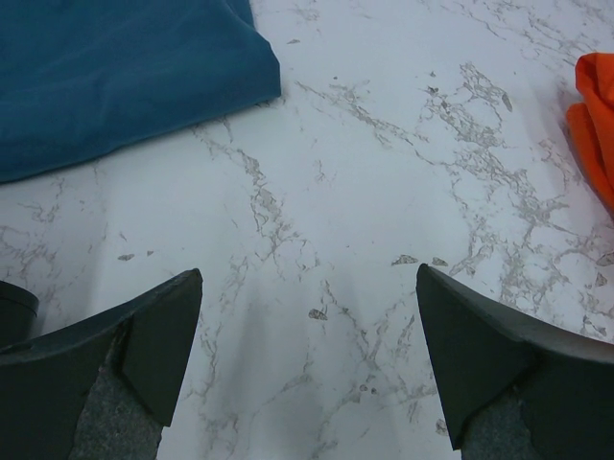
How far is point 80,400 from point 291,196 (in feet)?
0.632

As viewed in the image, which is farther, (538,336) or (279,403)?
(279,403)

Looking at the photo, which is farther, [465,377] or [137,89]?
[137,89]

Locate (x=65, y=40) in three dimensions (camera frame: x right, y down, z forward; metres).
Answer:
(-0.206, -0.159, 0.311)

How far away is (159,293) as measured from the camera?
0.378 feet

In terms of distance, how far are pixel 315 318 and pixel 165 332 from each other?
0.112 m

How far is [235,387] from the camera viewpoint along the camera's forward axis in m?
0.196

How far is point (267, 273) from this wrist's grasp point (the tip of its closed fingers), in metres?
0.082

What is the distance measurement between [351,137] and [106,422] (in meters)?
0.237

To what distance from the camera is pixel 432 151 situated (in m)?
0.267

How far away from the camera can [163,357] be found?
11.1 cm

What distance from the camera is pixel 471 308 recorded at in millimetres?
101

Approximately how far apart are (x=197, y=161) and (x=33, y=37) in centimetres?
19.4

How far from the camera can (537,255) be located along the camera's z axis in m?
0.225

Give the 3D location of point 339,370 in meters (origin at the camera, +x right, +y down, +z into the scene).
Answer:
(0.014, 0.074, 0.198)

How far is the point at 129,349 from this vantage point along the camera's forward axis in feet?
0.298

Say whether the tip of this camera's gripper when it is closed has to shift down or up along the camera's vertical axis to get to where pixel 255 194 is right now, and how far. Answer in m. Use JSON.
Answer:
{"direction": "up", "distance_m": 0.044}

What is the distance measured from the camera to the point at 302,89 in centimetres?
30.5

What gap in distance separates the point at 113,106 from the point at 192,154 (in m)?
0.059

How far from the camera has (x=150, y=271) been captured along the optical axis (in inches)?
9.09

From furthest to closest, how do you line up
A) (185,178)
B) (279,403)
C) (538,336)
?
(185,178) > (279,403) > (538,336)

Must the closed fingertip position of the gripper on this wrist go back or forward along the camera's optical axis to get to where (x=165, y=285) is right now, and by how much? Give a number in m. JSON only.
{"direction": "back", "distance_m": 0.025}

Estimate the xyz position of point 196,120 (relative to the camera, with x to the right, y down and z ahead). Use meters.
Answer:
(-0.086, -0.082, 0.276)

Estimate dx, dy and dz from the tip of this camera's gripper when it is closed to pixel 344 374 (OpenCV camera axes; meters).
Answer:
(0.019, 0.057, 0.048)

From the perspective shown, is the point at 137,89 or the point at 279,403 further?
the point at 137,89

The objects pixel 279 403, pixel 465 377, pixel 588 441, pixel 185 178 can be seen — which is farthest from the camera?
pixel 185 178

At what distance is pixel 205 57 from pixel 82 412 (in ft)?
0.825
